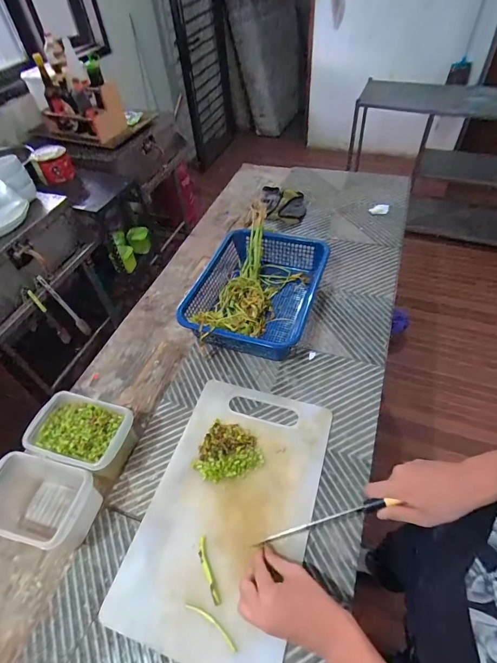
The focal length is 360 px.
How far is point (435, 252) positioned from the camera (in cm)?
237.8

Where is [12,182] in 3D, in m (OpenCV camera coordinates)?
(-0.808, -0.509, 1.226)

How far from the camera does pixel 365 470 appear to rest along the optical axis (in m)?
0.59

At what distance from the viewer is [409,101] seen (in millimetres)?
1943

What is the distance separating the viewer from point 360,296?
2.817 feet

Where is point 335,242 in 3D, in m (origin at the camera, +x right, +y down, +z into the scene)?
(0.240, -0.244, 0.981)

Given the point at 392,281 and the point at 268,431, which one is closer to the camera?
the point at 268,431

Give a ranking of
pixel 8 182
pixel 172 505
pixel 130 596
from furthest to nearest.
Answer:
pixel 8 182 → pixel 172 505 → pixel 130 596

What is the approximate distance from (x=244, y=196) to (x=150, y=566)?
3.251 feet

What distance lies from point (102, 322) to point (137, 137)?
87.8cm

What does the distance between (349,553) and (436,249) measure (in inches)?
92.83

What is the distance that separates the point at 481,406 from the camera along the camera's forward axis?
1.70 m

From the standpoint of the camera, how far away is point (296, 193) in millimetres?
1071

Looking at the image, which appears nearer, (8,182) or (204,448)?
(204,448)

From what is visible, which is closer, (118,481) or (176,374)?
(118,481)

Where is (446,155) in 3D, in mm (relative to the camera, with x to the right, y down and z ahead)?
(1287, -1143, 2322)

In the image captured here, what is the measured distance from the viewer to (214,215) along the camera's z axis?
1.12 m

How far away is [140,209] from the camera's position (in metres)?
1.92

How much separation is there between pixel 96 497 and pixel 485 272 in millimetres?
2566

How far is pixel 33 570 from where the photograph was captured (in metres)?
0.54

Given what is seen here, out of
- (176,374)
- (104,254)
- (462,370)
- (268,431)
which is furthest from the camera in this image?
(462,370)

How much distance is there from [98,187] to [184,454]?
1.41 meters

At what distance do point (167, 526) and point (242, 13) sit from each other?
2.44 meters
